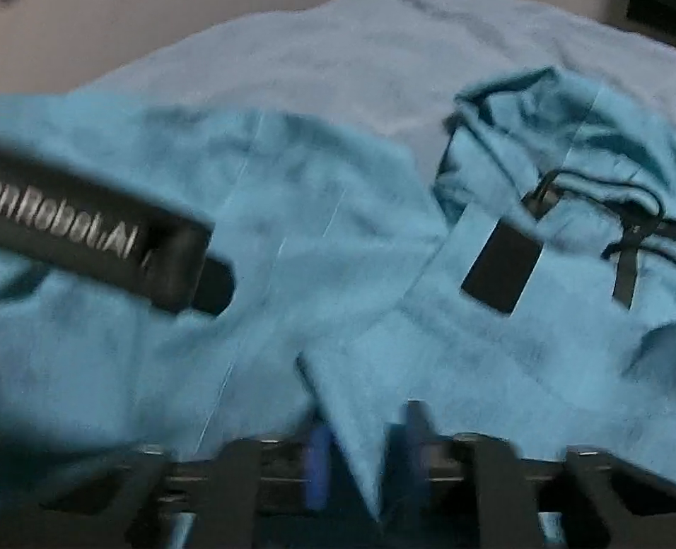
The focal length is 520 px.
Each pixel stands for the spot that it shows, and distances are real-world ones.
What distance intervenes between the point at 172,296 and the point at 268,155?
242 millimetres

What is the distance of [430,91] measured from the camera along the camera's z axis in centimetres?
50.5

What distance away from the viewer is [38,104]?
317 millimetres

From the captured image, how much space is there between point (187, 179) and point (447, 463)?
10.54 inches

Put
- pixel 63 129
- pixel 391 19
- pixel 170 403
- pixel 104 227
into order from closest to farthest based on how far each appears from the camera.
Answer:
1. pixel 104 227
2. pixel 170 403
3. pixel 63 129
4. pixel 391 19

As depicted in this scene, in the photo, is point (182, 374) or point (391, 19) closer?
point (182, 374)

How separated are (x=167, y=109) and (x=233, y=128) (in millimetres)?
54

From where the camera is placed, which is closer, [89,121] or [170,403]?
[170,403]

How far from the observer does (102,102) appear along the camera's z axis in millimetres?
344

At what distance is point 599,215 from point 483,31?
1.670 feet

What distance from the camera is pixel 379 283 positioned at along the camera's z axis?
9.79 inches

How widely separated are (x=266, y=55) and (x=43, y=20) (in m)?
1.206

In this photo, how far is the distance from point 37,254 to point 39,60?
163.2 cm

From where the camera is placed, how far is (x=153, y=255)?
10.6 centimetres

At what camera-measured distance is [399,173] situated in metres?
0.314

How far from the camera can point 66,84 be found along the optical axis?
1.432m

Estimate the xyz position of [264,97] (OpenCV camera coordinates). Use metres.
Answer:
(-0.065, -0.153, 0.438)

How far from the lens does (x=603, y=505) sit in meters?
0.066

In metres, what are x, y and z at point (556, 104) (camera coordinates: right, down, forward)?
(0.202, -0.161, 0.448)

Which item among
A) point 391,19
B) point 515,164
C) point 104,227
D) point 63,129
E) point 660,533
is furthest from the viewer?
point 391,19

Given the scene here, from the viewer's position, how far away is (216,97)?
0.435 metres

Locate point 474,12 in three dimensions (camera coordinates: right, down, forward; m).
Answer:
(0.228, -0.449, 0.801)

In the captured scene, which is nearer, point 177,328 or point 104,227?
point 104,227
